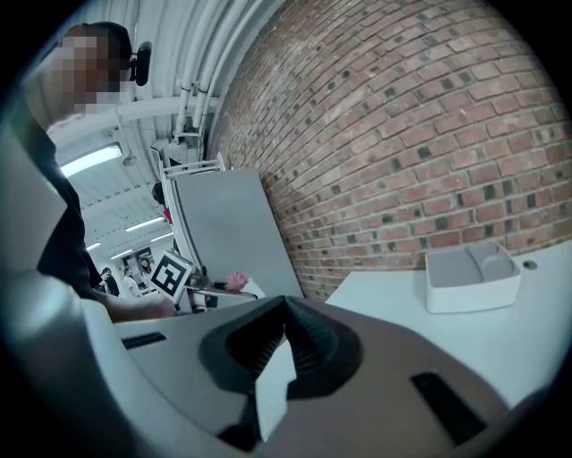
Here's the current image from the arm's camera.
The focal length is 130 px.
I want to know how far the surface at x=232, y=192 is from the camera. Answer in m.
0.722 meters
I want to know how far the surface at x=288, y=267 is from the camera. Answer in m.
0.868 meters
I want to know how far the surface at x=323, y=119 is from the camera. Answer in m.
0.484 meters
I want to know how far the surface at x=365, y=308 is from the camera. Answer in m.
0.367 meters
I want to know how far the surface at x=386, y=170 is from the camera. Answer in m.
0.393 meters
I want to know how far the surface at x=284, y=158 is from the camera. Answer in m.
0.723 meters
